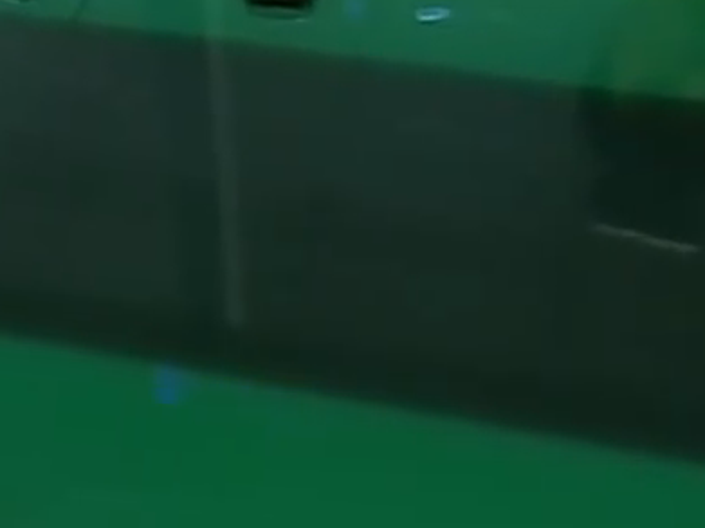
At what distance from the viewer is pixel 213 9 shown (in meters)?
0.697

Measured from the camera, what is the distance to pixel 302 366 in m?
0.966

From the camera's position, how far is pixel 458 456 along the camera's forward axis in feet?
1.679

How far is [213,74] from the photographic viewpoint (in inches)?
29.82

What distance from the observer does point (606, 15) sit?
0.640m

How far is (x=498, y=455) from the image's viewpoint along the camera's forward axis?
511mm

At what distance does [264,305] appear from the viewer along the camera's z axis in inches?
37.60

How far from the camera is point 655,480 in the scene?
48.8cm
